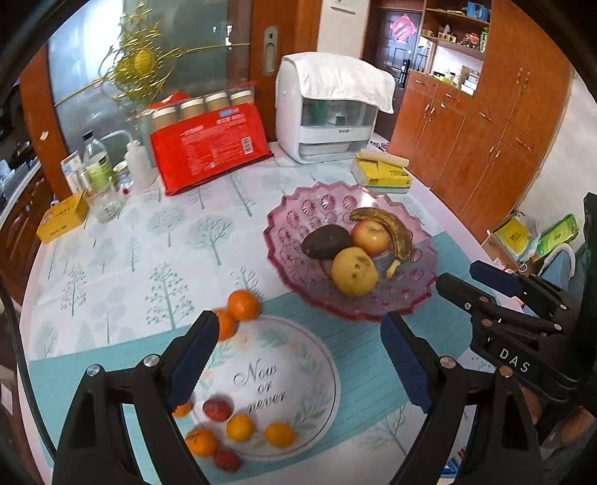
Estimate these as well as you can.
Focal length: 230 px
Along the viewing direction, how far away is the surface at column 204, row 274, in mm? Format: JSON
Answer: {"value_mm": 352}
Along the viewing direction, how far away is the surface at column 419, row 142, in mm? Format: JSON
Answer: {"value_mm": 1728}
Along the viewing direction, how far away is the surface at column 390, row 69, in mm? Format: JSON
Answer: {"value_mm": 2032}
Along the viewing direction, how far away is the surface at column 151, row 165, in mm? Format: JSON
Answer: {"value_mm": 491}
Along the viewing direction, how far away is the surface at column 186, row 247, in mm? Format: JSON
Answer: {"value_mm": 382}
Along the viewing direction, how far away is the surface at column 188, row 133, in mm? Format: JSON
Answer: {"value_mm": 408}
